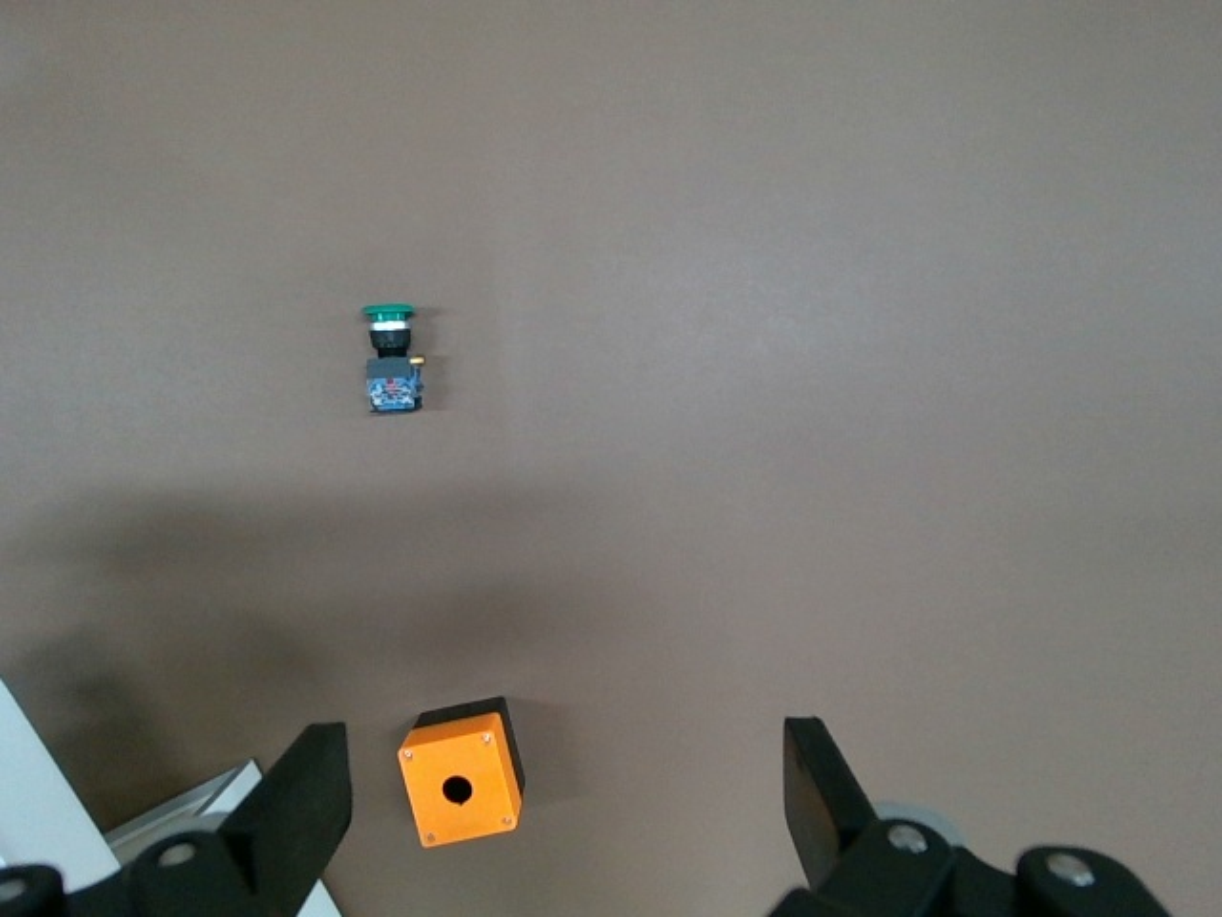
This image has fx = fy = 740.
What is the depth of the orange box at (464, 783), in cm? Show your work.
True size ≈ 9.8 cm
Opposite edges: (448, 707), (476, 838)
Size in pixels = √((476 − 448)² + (838 − 707)²) = 134 px
Depth = focal length × true size ÷ size in pixels = 740 × 9.8 ÷ 134 = 54.1 cm
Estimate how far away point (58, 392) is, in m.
0.571
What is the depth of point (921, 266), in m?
0.563
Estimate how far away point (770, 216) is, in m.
0.559
